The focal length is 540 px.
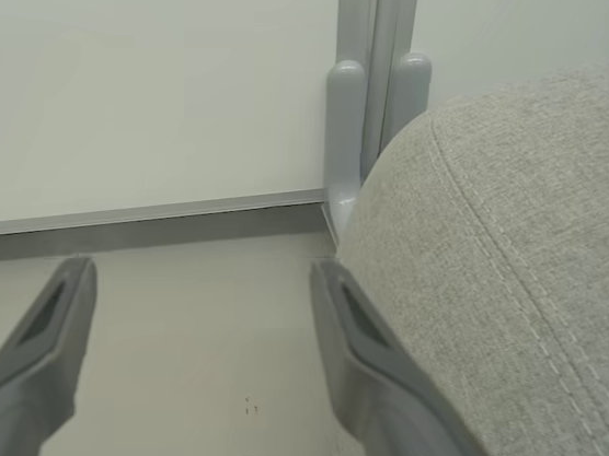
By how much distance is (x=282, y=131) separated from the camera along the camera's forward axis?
611mm

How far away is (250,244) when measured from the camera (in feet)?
2.266

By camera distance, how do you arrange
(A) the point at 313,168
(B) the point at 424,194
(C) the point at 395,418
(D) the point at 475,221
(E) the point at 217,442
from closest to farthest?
(C) the point at 395,418 → (D) the point at 475,221 → (B) the point at 424,194 → (E) the point at 217,442 → (A) the point at 313,168

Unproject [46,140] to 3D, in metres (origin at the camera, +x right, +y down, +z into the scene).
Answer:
(-0.286, -0.099, 0.558)

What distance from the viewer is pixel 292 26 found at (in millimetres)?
542

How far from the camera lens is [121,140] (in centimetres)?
57.7

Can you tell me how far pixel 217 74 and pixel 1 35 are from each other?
222 mm

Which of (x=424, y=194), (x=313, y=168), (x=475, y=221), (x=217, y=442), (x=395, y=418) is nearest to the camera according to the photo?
(x=395, y=418)

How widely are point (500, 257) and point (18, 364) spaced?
6.80 inches

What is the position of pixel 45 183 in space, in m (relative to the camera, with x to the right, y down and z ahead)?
(-0.302, -0.053, 0.588)

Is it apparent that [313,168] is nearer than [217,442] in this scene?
No

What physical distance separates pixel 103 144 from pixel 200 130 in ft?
0.367

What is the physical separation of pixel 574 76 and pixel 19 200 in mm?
563

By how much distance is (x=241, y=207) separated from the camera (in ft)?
2.174

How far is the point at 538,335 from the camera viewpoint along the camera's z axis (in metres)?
0.180

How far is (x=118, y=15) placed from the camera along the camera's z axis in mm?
499

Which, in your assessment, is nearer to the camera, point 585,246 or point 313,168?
point 585,246

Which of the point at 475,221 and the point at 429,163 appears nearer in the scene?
the point at 475,221

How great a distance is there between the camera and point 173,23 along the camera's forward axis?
51.5 centimetres

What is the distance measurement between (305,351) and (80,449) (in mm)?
240

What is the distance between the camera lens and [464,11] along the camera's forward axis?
0.567 metres

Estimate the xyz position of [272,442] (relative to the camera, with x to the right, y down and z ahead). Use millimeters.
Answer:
(-29, 192, 483)

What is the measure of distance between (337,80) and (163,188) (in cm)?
23.1
